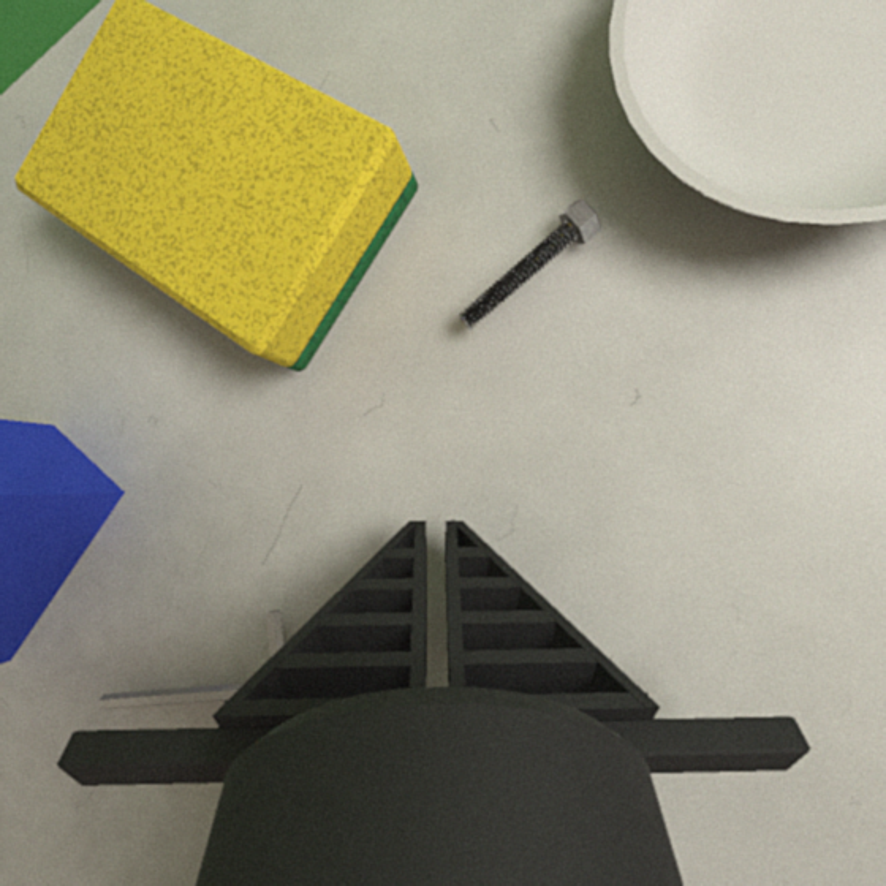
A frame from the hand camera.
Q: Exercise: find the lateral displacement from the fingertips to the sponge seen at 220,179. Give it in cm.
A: Maybe 5.5 centimeters left.
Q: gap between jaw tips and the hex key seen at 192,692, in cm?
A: Estimated at 8.8 centimeters.
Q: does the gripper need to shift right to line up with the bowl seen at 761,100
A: yes
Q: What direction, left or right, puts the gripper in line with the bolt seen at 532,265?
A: It's right for the bolt seen at 532,265.
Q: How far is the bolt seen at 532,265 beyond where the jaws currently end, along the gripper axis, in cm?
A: 4.6 centimeters or so.
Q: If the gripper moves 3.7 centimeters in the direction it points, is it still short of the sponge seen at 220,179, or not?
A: yes
